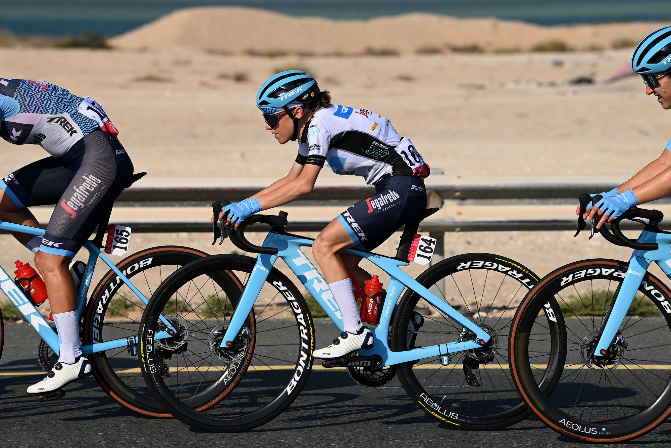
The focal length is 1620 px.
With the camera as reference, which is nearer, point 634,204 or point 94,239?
point 634,204

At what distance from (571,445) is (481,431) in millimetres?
588

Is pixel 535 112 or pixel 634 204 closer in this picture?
pixel 634 204

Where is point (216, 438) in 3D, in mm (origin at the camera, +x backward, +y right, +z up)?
(-8750, -644, -1159)

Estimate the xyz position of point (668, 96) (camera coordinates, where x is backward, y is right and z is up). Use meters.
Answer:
(-8.18, 1.68, 0.64)

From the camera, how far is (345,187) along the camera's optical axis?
14344mm

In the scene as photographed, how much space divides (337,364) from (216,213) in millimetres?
1081

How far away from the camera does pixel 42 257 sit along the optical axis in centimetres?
907

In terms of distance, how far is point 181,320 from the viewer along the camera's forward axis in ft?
30.7

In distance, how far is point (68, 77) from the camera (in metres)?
74.1

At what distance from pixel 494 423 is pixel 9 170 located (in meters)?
23.7

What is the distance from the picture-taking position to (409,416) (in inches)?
372

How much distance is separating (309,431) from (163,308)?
106 centimetres

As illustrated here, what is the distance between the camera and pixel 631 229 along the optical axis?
45.2ft

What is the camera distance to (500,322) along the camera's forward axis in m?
12.6

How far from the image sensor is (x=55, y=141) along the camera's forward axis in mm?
9133

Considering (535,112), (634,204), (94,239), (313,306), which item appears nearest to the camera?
(634,204)

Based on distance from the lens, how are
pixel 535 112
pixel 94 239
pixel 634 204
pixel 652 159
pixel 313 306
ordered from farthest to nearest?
pixel 535 112 > pixel 652 159 > pixel 313 306 > pixel 94 239 > pixel 634 204

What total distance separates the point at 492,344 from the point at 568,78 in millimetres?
69100

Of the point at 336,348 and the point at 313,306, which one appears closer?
the point at 336,348

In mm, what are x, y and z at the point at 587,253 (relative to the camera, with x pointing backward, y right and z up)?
(-18906, 2938, -346)

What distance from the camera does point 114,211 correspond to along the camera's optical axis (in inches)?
562

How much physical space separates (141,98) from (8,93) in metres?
52.7
